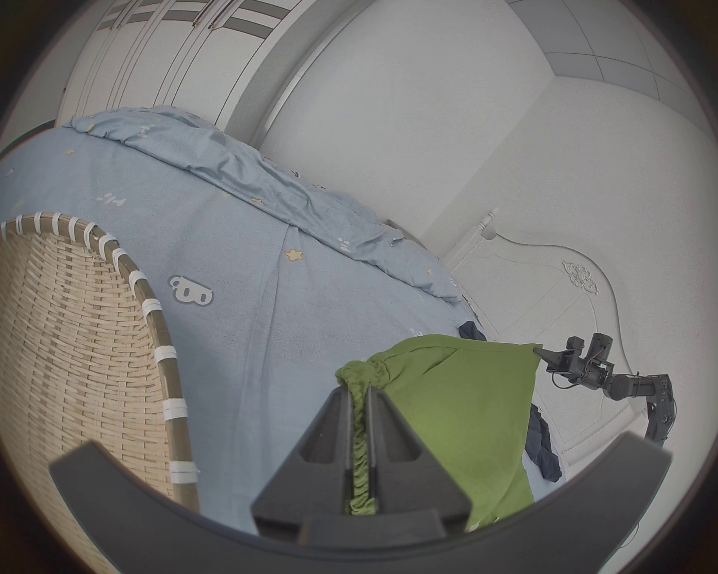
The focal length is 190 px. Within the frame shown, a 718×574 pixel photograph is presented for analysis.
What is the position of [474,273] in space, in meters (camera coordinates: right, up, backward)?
(0.732, 0.089, -1.115)

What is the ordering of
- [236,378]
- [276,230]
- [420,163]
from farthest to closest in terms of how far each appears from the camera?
[420,163], [276,230], [236,378]

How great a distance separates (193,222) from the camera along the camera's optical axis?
226mm

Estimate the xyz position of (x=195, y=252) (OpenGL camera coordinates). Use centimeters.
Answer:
(-20.6, 4.4, -19.8)

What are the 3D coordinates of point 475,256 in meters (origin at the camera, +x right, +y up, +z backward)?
(0.765, 0.203, -1.146)

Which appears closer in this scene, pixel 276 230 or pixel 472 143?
pixel 276 230

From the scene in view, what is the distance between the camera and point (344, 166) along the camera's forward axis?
1.260 meters

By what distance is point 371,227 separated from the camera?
608 mm

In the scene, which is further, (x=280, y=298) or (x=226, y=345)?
(x=280, y=298)

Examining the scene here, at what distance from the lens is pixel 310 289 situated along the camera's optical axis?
29.6 cm

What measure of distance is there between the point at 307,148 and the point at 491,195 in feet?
4.525

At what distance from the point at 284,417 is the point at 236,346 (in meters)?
0.079

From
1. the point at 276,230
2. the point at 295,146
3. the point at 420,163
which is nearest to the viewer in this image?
the point at 276,230

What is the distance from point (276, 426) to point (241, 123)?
1.226m

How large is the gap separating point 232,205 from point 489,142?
78.66 inches

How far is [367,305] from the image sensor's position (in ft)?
1.208

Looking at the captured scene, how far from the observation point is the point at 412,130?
1.165 meters

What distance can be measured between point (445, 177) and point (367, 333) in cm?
168.3

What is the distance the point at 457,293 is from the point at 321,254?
2.179ft

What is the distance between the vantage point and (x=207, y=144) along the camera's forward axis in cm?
31.7

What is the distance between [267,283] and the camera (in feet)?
0.811

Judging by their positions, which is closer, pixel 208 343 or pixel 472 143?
pixel 208 343

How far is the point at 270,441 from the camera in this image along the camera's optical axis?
12.0 cm
